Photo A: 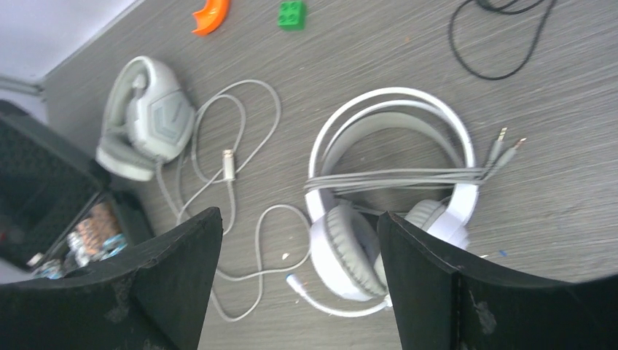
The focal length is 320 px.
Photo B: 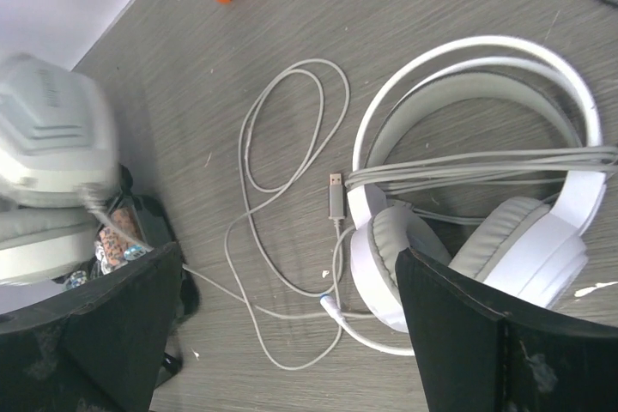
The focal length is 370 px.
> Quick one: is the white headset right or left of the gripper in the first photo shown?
left
